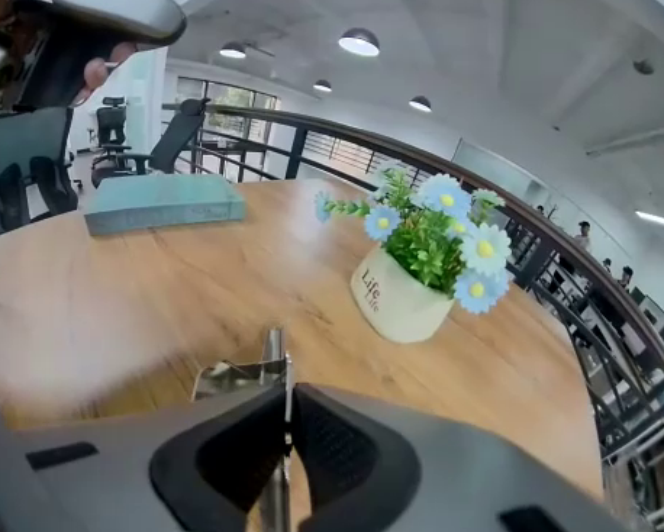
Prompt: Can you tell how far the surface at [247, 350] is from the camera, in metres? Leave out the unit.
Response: 0.176

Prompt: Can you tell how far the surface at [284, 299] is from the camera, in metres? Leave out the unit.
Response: 0.245

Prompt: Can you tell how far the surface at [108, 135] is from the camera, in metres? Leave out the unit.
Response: 1.791

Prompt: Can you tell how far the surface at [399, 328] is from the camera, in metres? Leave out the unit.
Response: 0.242

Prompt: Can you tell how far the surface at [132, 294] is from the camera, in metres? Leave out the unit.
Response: 0.166

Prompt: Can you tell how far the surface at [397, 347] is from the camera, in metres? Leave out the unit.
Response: 0.247

